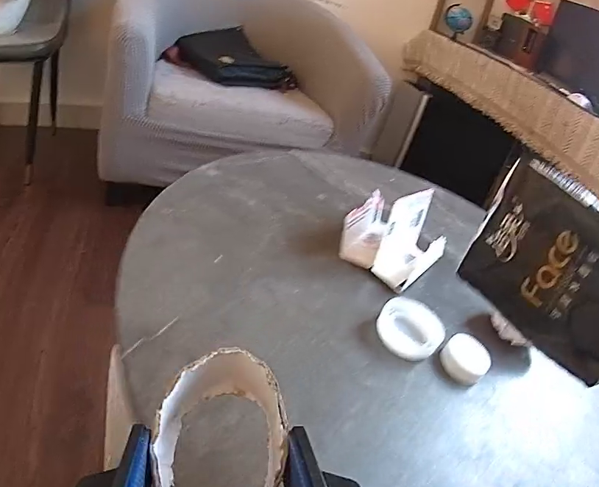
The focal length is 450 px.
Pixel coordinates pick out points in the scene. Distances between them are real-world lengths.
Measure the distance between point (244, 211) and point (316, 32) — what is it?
1170 millimetres

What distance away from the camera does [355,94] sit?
3.789 ft

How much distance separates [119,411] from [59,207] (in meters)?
0.688

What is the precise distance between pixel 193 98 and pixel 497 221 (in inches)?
39.38

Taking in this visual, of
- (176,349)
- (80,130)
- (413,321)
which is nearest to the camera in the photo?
(176,349)

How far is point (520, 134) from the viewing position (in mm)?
1179

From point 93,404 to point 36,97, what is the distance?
0.884 m

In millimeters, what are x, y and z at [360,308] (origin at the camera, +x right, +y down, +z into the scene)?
(38, 39, 275)

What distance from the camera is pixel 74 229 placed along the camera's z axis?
1.072 m

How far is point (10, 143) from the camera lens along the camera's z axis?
1.359 metres

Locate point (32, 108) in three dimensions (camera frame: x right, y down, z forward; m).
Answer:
(-0.720, -0.415, 1.080)

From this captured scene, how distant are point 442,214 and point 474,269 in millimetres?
313

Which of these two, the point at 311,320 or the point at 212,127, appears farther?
the point at 212,127

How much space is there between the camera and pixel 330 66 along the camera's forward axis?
1237 mm

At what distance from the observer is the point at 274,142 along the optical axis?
3.757 ft

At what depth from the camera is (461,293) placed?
0.338 m

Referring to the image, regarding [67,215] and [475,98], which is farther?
[475,98]

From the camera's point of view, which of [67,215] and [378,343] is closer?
[378,343]

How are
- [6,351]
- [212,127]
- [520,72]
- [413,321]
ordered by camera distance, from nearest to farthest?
[413,321] → [6,351] → [212,127] → [520,72]

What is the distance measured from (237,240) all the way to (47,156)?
1.346 meters

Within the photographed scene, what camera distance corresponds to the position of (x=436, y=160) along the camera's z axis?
169.4 cm

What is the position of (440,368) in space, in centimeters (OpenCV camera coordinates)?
(8.6, 7.1, 25.4)

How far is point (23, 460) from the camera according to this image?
557 mm
